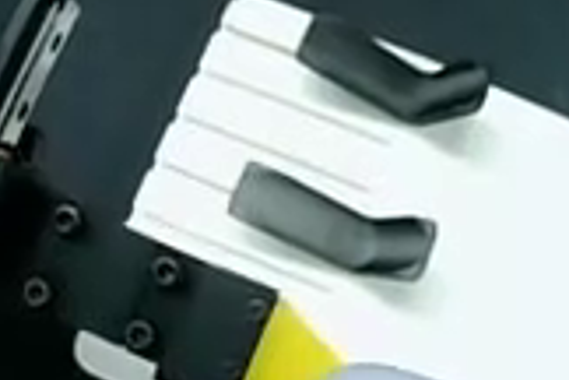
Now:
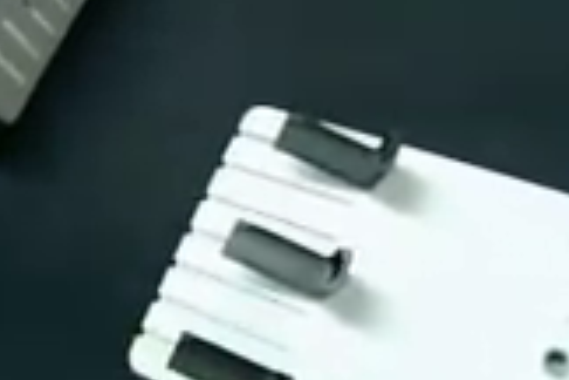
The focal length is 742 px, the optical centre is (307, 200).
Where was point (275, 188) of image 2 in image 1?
[285, 114]
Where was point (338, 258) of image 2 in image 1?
[403, 227]
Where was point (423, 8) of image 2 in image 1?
out of view
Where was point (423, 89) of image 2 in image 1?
out of view
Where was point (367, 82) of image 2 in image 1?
out of view
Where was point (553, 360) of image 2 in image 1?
out of view
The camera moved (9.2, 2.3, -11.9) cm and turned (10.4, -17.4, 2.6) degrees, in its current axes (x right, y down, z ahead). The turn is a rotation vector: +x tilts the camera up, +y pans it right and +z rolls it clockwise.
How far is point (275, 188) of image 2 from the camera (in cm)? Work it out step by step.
Match in image 1: (285, 114)
Lens distortion: small
Corrected for the turn = (285, 114) rotated by (-10.4, 17.4, -2.6) degrees = (515, 245)
Disparity in x = 515 − 275 = 240 px
Pixels from centre = 515 − 307 = 208 px
Depth = (focal length × move right − pixels from centre × move ahead) / disparity = (742 × 9.2 − 208 × (-11.9)) / 240 = (6826.4 − (-2475.2)) / 240 = 9301.6 / 240 = 38.8 cm
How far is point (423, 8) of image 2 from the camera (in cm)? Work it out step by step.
Match in image 1: out of view, so can't triangulate
Estimated depth ≈ 41.9 cm
